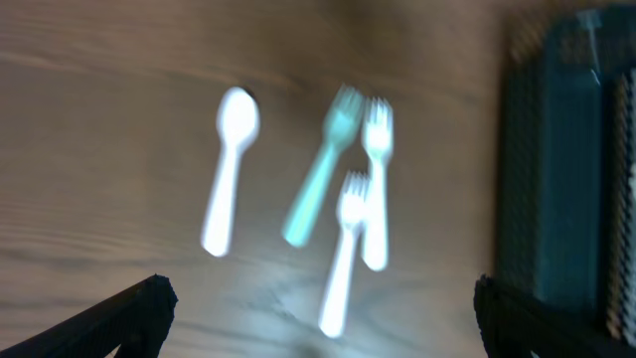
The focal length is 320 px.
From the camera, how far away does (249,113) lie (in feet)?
1.047

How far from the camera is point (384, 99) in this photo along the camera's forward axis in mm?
324

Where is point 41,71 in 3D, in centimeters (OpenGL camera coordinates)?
(-28.2, 11.0, -32.3)

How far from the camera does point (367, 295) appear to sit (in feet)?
1.064

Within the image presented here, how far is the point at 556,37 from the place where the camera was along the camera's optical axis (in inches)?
9.56

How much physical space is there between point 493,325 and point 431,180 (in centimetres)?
25.2

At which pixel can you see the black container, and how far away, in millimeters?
[566,169], 319 millimeters

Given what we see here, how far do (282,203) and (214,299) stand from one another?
0.119 m

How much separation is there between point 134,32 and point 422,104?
30.1 centimetres

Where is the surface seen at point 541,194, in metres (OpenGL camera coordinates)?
(0.172, -0.011, -0.249)

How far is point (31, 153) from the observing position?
0.322m

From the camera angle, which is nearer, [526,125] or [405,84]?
[526,125]

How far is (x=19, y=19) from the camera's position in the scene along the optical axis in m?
0.323

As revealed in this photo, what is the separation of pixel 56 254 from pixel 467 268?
1.365 ft

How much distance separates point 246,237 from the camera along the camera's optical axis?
1.060 feet

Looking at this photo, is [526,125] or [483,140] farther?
[483,140]

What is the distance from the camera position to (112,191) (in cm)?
32.3

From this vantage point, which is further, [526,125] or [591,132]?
[591,132]

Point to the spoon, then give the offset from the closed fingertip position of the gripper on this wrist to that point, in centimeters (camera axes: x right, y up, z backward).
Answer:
[230, 169], offset (-8.9, 4.4, -22.5)
